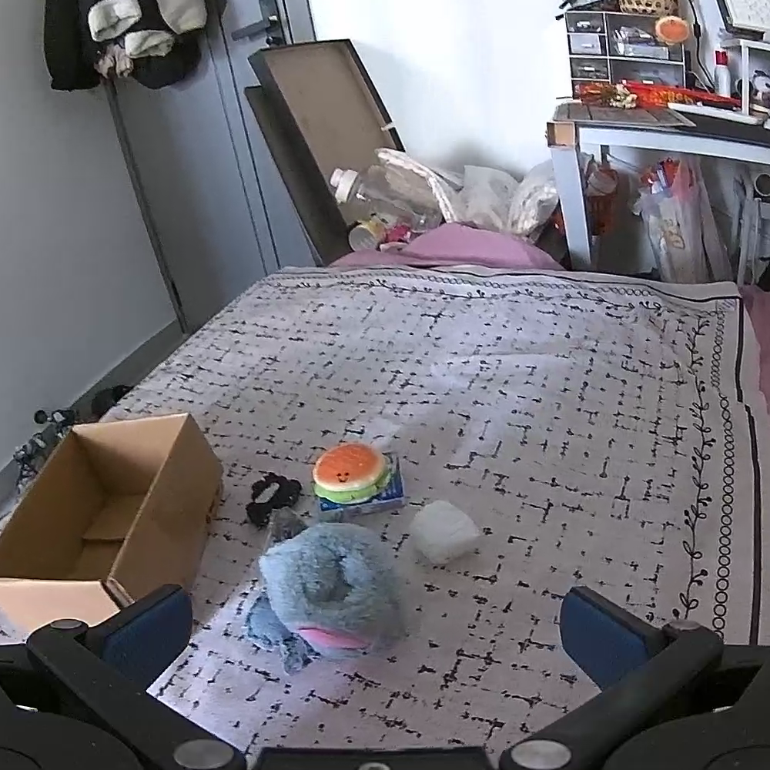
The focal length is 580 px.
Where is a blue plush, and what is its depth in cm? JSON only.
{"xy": [331, 596], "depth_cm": 35.8}
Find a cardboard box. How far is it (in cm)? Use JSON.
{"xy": [173, 494], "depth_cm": 46.0}
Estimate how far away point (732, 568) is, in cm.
37.4
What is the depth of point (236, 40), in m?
1.20
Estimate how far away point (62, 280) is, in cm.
150.3
